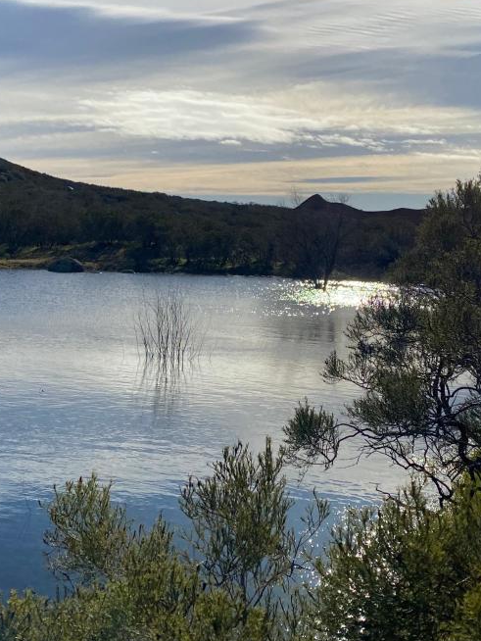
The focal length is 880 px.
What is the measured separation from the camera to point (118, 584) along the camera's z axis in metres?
8.26

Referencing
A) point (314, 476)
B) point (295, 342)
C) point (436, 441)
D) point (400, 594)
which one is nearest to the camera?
point (400, 594)

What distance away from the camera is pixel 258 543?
1009 cm

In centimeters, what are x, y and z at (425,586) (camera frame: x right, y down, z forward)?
(117, 169, 561)

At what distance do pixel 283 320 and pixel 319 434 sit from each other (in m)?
42.3

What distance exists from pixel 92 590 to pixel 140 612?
7.32 ft

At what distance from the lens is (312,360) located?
1674 inches

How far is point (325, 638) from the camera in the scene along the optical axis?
6.55 metres

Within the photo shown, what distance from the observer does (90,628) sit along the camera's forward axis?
815 cm

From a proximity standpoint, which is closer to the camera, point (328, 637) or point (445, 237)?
point (328, 637)

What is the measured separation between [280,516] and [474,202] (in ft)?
36.4

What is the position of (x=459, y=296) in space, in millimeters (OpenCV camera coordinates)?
(3854, -419, 15479)

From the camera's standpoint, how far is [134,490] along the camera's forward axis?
813 inches

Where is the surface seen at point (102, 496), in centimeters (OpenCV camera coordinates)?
(-177, 225, 1121)

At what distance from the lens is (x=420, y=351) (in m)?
16.4

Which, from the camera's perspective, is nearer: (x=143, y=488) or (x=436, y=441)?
(x=436, y=441)

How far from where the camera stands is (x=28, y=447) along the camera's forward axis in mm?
24685

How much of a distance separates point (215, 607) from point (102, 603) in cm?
143

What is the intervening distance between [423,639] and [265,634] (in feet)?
8.19

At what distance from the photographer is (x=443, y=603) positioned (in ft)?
18.4

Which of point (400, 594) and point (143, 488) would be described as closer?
point (400, 594)

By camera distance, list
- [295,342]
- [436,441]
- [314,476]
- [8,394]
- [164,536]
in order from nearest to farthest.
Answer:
[164,536], [436,441], [314,476], [8,394], [295,342]

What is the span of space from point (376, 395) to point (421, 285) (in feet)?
14.2
